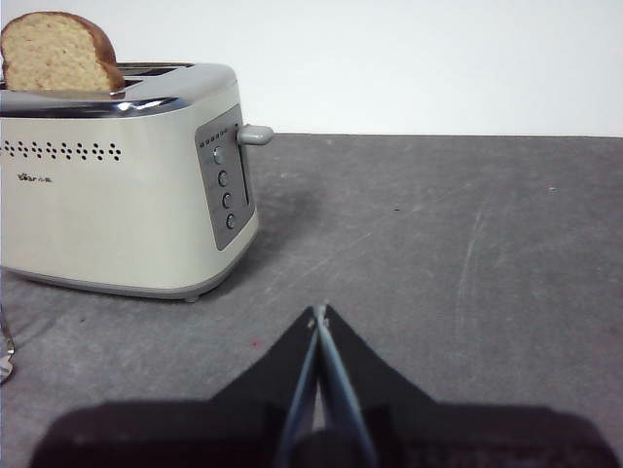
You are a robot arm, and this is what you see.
Tell me the distance between the button near (219, 156) and the spot at pixel (117, 246).
Answer: A straight line from the button near (219, 156) to the spot at pixel (117, 246) would be 11.2 centimetres long.
How far off is the spot at pixel (60, 381) from whoever took this picture?
Answer: From where the picture was taken, the spot at pixel (60, 381) is about 32.5 centimetres away.
Say the depth of the spot at pixel (486, 259).
Answer: Seen from the camera, the spot at pixel (486, 259) lies at a depth of 42.6 centimetres.
How far off is the button near (219, 156) from whoever took this picture?
Answer: Measured from the camera, the button near (219, 156) is 36.5 centimetres away.
how far the spot at pixel (451, 82) from the spot at pixel (94, 335)
Answer: The actual distance between the spot at pixel (451, 82) and the spot at pixel (94, 335) is close to 62.5 centimetres.
